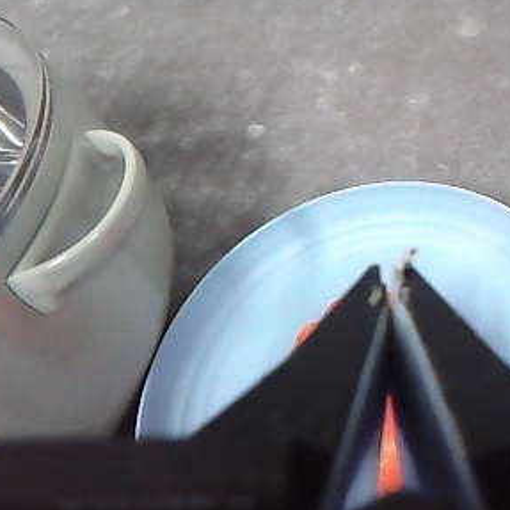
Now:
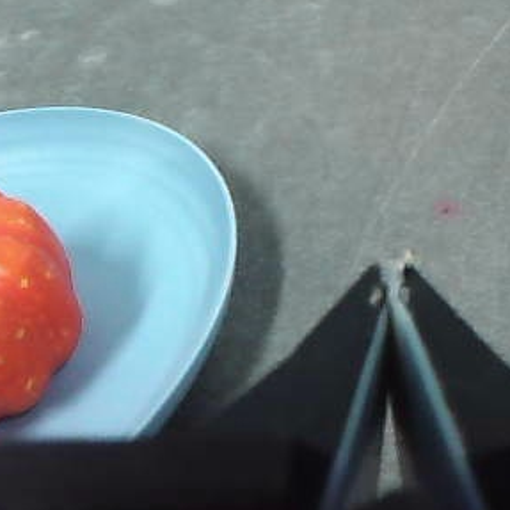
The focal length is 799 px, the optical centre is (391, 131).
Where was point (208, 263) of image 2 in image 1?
out of view
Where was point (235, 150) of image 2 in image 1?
out of view
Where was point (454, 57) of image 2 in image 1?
out of view
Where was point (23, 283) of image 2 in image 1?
hidden
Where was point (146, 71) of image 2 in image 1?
[468, 119]
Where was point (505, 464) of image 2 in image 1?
on the gripper
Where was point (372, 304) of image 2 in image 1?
on the gripper
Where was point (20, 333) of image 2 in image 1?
hidden
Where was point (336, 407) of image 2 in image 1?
on the gripper
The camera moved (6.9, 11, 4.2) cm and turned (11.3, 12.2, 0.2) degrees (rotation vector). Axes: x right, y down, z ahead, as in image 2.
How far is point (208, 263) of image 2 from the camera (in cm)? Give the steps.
In image 1: out of view, so can't triangulate
Depth ≈ 27.8 cm
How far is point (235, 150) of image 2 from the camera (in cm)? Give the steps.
In image 1: out of view, so can't triangulate
Depth ≈ 33.8 cm
